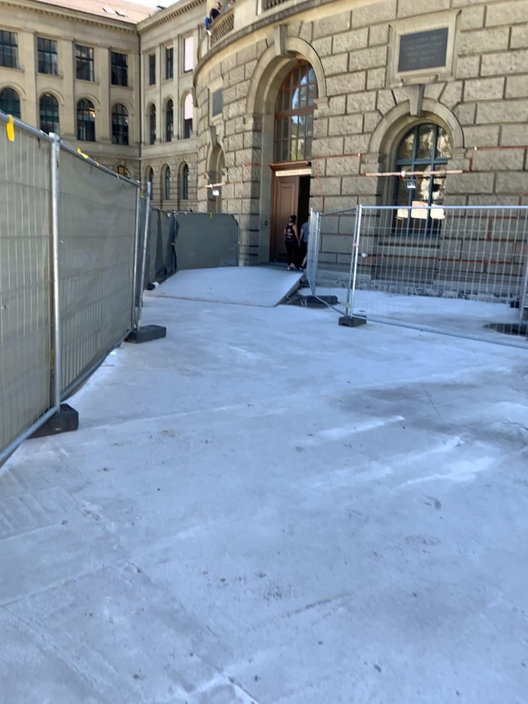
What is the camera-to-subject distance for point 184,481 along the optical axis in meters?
3.41

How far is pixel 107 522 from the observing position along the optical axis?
287cm

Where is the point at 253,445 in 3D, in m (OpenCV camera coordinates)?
(-0.08, 0.66, 4.06)

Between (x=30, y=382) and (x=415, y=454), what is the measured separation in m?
2.61

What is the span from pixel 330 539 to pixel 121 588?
102 centimetres

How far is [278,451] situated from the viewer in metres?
3.98

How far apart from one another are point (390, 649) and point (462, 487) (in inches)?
65.4

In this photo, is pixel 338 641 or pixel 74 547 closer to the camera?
pixel 338 641

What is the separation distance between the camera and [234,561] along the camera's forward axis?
2602 millimetres

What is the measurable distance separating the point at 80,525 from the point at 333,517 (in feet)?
4.16

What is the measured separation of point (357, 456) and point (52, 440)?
2.04 meters

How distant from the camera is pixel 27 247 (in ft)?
11.5

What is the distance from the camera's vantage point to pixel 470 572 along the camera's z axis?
2611 mm

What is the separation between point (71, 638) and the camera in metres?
2.05

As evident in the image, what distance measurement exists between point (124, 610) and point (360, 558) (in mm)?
1072

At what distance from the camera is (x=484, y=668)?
2.02 meters

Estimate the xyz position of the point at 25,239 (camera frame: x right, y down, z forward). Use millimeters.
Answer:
(-1413, -650, 3455)

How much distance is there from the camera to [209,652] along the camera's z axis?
2.03 m

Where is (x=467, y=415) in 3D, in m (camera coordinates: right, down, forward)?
(1.70, 0.55, 4.95)
